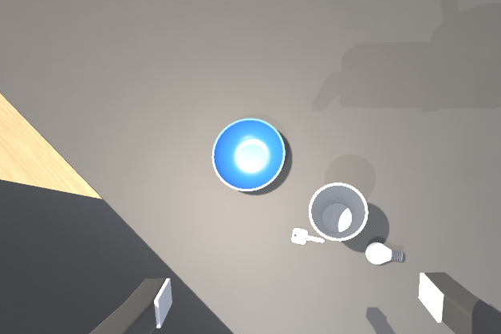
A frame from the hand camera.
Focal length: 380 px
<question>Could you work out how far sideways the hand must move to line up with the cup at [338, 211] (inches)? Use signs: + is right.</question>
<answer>3.5</answer>
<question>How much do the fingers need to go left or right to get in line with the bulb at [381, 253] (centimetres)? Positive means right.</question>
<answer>13.5</answer>
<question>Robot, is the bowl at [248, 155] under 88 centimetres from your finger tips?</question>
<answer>Yes.</answer>
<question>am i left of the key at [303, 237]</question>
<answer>Yes.</answer>
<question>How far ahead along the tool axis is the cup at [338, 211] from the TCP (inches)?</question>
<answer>13.9</answer>
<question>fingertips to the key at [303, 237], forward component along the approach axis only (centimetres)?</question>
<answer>35.0</answer>
